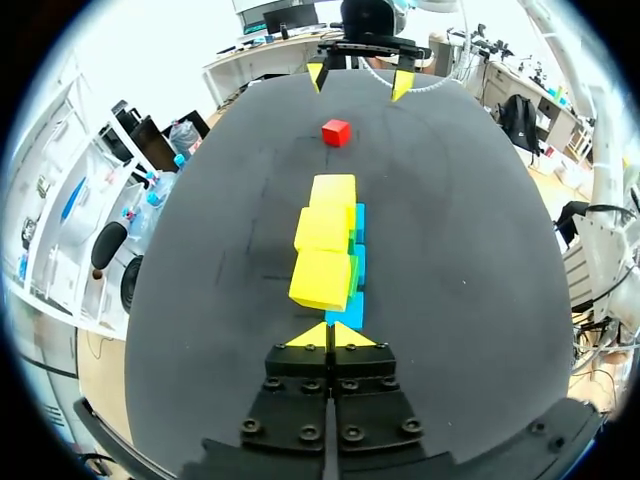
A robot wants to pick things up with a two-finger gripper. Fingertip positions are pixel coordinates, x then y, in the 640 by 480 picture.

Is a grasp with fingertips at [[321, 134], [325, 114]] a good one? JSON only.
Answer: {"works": false, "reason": "finger_hits_object"}

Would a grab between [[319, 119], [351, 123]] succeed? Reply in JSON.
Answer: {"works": false, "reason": "misses"}

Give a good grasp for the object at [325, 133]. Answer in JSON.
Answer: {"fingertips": [[319, 133], [355, 138]]}

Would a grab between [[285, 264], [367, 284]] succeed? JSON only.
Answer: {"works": true}

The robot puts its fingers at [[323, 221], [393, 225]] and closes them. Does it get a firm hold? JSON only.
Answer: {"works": false, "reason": "finger_hits_object"}

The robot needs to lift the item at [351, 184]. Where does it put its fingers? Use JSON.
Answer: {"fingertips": [[293, 245], [365, 251]]}

